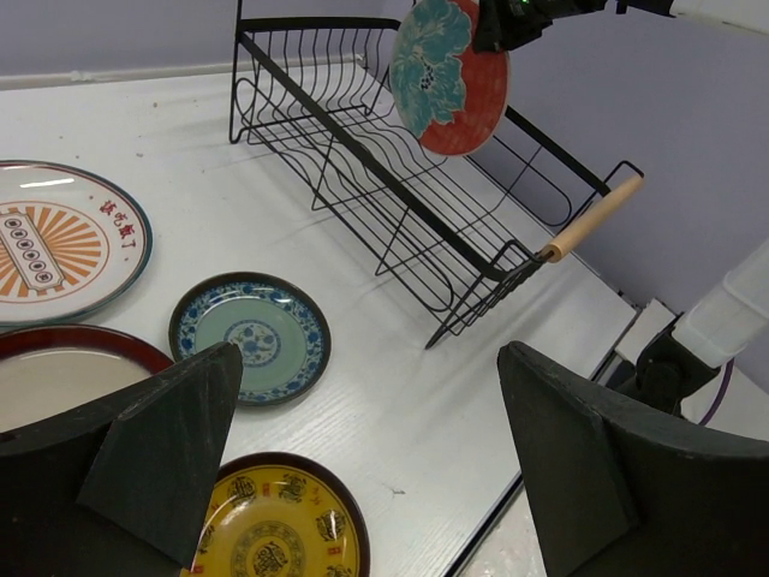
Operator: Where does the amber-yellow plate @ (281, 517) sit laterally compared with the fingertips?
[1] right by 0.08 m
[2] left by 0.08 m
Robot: [2]
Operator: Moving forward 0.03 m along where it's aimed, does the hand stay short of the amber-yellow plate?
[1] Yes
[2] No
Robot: [2]
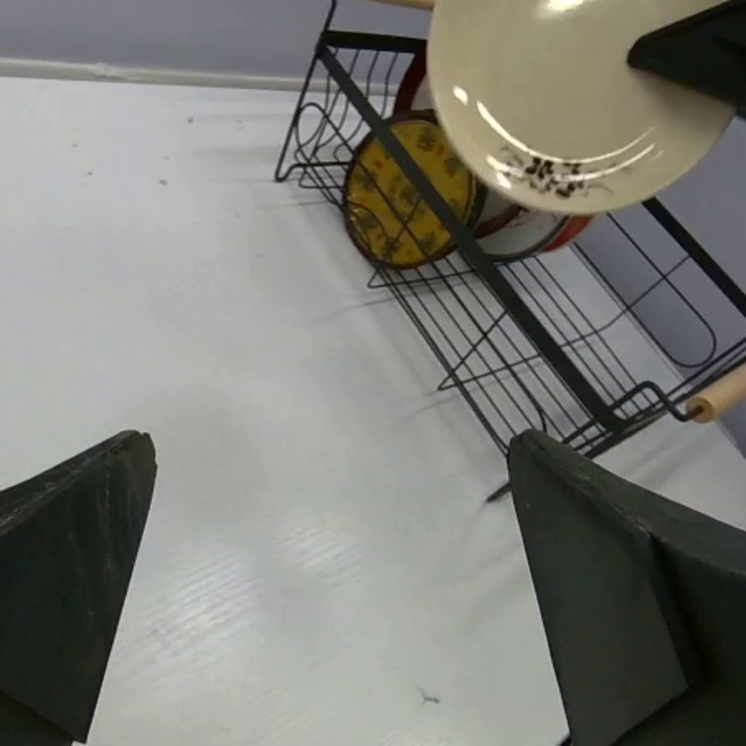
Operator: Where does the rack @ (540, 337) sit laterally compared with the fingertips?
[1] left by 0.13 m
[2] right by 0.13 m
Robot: [2]
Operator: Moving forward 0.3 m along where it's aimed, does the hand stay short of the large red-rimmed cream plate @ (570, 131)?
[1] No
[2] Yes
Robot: [1]
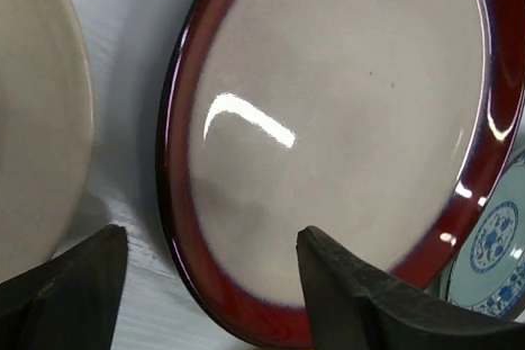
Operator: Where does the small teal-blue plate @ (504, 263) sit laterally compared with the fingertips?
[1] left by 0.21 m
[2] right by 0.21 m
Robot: [2]
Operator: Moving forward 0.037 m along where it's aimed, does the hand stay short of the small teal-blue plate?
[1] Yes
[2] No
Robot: [1]
